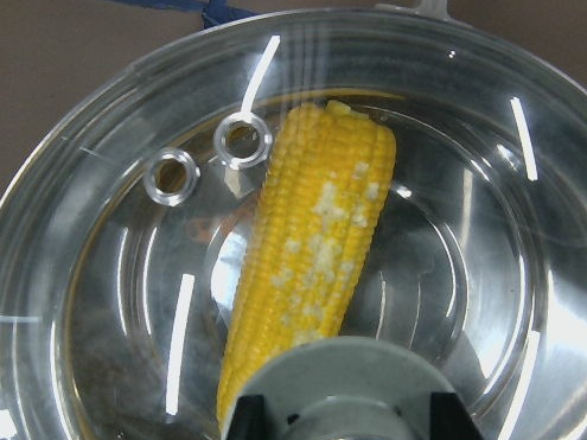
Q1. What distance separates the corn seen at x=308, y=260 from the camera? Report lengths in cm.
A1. about 22.8 centimeters

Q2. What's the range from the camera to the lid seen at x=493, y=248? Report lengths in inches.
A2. about 10.2 inches

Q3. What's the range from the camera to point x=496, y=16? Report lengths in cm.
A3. about 28.5 centimeters

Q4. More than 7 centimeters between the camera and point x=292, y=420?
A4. yes

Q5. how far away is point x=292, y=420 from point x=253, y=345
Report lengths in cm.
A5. about 9.2 centimeters

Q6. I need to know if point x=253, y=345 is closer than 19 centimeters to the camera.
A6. no

